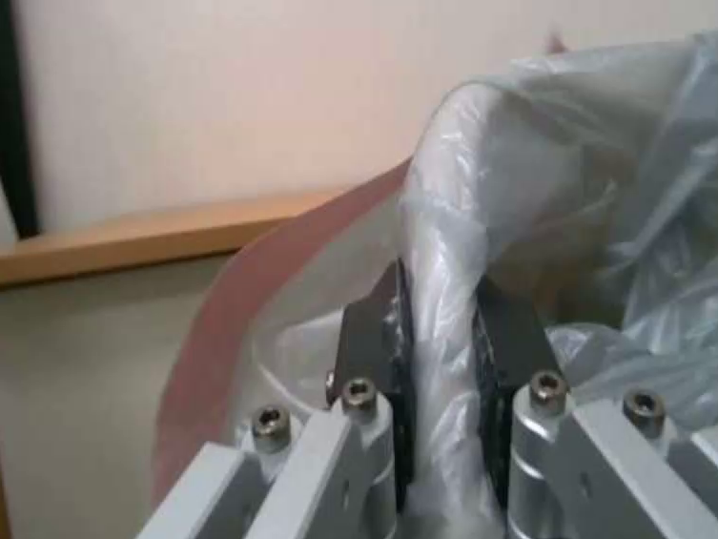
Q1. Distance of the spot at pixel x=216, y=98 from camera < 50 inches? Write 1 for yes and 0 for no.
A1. 1

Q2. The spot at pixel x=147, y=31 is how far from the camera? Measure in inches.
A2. Roughly 23.2 inches.

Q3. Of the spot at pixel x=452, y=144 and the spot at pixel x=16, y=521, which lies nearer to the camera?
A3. That would be the spot at pixel x=452, y=144.

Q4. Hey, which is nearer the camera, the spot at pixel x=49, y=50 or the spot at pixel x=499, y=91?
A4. The spot at pixel x=499, y=91, by the look of it.

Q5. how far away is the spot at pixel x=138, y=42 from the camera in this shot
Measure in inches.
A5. About 23.2 inches.

